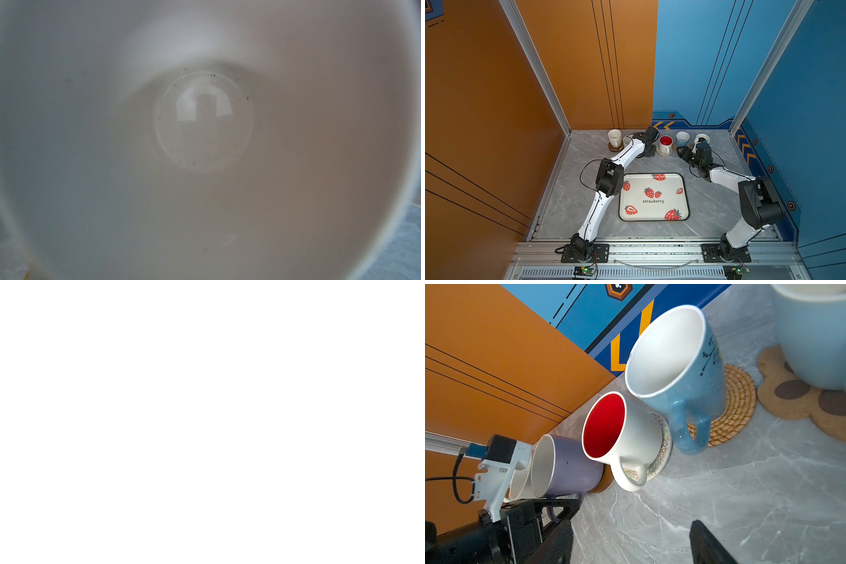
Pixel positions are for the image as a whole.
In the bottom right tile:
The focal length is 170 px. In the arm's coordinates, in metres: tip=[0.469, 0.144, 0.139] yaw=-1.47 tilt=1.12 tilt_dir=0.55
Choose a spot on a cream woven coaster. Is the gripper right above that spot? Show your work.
Cream woven coaster: at (662, 452)
Where the gripper would land: (712, 527)
Gap right in the image ≈ -0.047 m
Gap up in the image ≈ 0.087 m
Image right, in the arm's axes = (cos(yaw), sin(yaw)) = (cos(-1.47), sin(-1.47)) = (0.101, -0.995)
Image up, in the arm's axes = (-sin(yaw), cos(yaw)) = (0.995, 0.101)
Move = gap right × image right + gap up × image up = -0.047 × (0.101, -0.995) + 0.087 × (0.995, 0.101) = (0.082, 0.056) m
Target = tip + move = (0.469, 0.144) + (0.082, 0.056) = (0.551, 0.200) m
Distance to move = √(0.082² + 0.056²) = 0.099 m
Lined up (within 0.02 m)? 0.099 ≥ 0.02, so no
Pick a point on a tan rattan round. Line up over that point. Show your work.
Tan rattan round: at (735, 402)
Where the gripper would land: (712, 527)
Gap right in the image ≈ 0.054 m
Gap up in the image ≈ 0.119 m
Image right, in the arm's axes = (cos(yaw), sin(yaw)) = (cos(-1.47), sin(-1.47)) = (0.101, -0.995)
Image up, in the arm's axes = (-sin(yaw), cos(yaw)) = (0.995, 0.101)
Move = gap right × image right + gap up × image up = 0.054 × (0.101, -0.995) + 0.119 × (0.995, 0.101) = (0.124, -0.042) m
Target = tip + move = (0.469, 0.144) + (0.124, -0.042) = (0.593, 0.102) m
Distance to move = √(0.124² + (-0.042)²) = 0.131 m
Lined up before moving (within 0.02 m)? 0.131 ≥ 0.02, so no
